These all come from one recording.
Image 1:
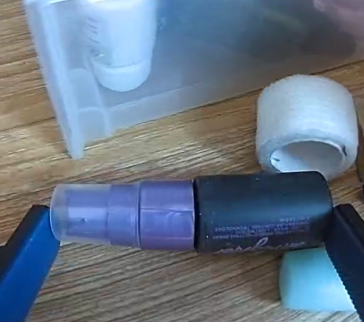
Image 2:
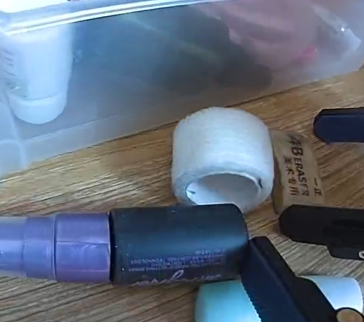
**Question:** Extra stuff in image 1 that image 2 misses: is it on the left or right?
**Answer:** left

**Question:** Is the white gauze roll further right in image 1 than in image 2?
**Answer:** yes

